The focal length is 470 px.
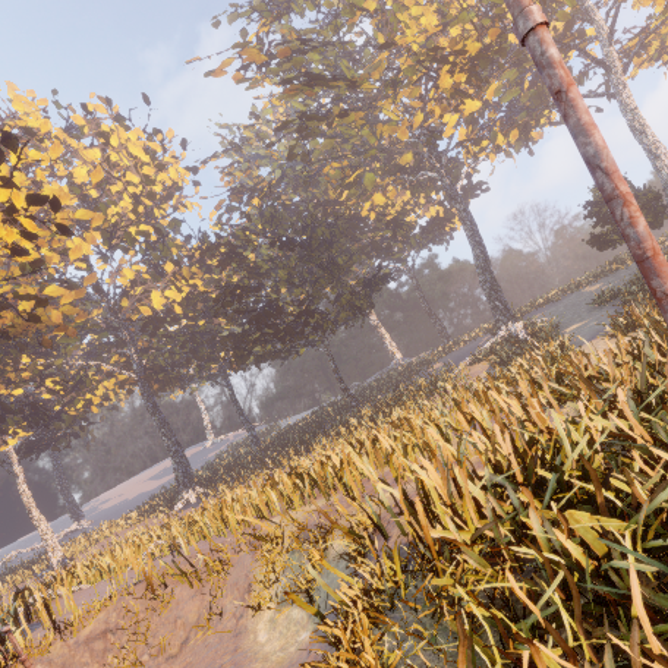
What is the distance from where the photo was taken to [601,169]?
2.93 meters

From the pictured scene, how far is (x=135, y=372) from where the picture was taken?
145ft

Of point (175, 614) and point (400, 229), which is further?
point (400, 229)

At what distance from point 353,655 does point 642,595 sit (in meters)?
2.53

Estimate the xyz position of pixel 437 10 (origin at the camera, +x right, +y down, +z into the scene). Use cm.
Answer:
(663, -2014, 2967)

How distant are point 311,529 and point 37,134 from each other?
141 ft

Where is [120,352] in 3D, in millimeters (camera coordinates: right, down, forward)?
(-19018, 1782, 44697)

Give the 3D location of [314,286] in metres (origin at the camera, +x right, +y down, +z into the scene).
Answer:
(-1.23, -3.40, 34.61)

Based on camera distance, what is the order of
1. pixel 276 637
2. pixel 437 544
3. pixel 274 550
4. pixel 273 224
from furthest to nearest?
1. pixel 273 224
2. pixel 274 550
3. pixel 276 637
4. pixel 437 544

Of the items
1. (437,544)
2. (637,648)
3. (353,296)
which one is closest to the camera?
(637,648)

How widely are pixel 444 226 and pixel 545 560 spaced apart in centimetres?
4729

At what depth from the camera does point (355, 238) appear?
44.8 m

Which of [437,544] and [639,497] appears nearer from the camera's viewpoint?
[639,497]

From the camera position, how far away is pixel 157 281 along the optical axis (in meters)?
44.5

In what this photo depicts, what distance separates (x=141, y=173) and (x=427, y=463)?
4390cm

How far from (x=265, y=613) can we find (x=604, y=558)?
7821mm

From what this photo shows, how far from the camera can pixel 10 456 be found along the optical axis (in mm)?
41255

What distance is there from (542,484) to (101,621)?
34.2ft

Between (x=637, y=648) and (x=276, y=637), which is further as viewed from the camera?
(x=276, y=637)

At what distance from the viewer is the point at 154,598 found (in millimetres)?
11044

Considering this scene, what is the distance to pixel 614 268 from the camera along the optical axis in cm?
3410

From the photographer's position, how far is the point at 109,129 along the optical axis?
1671 inches

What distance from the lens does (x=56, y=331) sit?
27.9m
